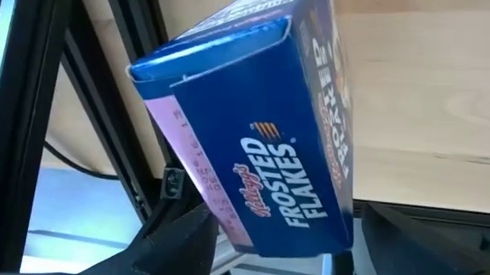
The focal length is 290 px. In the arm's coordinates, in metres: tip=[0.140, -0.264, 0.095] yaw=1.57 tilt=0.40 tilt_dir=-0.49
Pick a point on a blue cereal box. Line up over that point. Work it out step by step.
Blue cereal box: at (242, 86)
Where the gripper would land: (295, 216)
Offset right in the image: about -0.015 m
Offset up in the image: about 0.054 m
Image right, in the arm's axes = (cos(yaw), sin(yaw)) = (cos(1.57), sin(1.57)) = (0.001, 1.000)
Image up, in the arm's axes = (-sin(yaw), cos(yaw)) = (-1.000, 0.001)
Move = offset right * image right + offset up * image up = -0.015 * (0.001, 1.000) + 0.054 * (-1.000, 0.001) = (-0.054, -0.015) m
Target = tip + move = (0.140, -0.264) + (-0.054, -0.015) = (0.086, -0.279) m
Distance to move = sqrt((-0.054)^2 + (-0.015)^2) = 0.056 m
Lined up before the move (within 0.02 m)? 0.056 >= 0.02, so no
